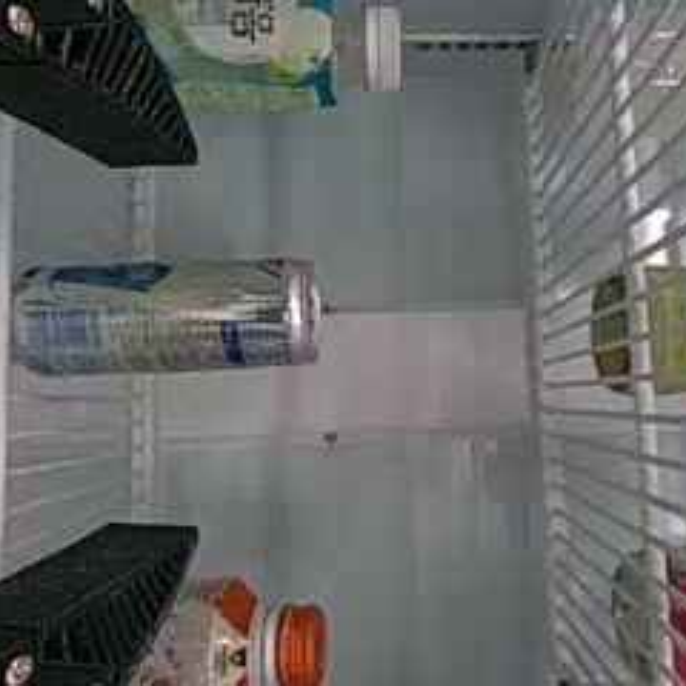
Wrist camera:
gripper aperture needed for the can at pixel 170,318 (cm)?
It's about 5.0 centimeters across.
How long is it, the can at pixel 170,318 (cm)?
Best guess, 13.4 centimeters.
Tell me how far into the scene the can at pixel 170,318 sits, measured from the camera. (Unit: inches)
Its depth is about 10.8 inches.
